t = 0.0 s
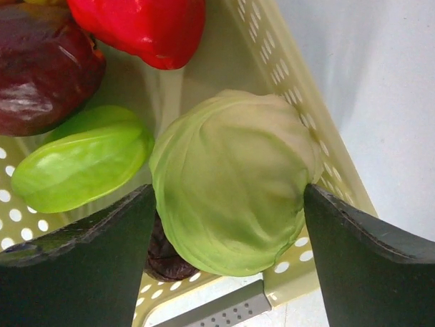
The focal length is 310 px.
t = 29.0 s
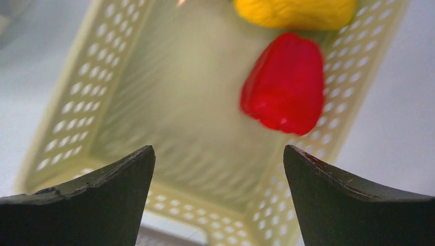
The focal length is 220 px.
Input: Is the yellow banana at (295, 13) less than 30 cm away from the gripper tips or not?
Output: yes
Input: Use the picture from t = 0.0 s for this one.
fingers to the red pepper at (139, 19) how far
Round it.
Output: 10 cm
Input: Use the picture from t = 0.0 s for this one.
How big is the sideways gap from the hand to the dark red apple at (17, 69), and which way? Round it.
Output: 11 cm to the left
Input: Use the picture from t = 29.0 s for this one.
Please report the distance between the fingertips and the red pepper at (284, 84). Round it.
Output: 8 cm
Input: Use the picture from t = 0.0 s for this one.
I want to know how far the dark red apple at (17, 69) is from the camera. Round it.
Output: 16 cm
